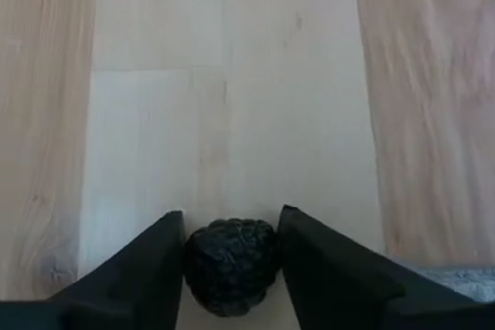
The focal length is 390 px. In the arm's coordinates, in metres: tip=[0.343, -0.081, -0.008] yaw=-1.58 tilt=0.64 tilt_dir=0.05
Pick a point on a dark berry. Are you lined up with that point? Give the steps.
Dark berry: at (230, 266)
Going straight down, the gripper lands at: (228, 225)
Gap right in the image ≈ -0.001 m
Gap up in the image ≈ -0.012 m
Image right, in the arm's axes = (cos(yaw), sin(yaw)) = (cos(-1.58), sin(-1.58)) = (-0.009, -1.000)
Image up, in the arm's axes = (-sin(yaw), cos(yaw)) = (1.000, -0.009)
Move = gap right * image right + gap up * image up = -0.001 * (-0.009, -1.000) + (-0.012) * (1.000, -0.009) = (-0.012, 0.001) m
New position = tip + move = (0.343, -0.081) + (-0.012, 0.001) = (0.331, -0.080) m
Length of the move = sqrt((-0.012)^2 + 0.001^2) = 0.012 m
Lined up (within 0.02 m)? 0.012 < 0.02, so yes
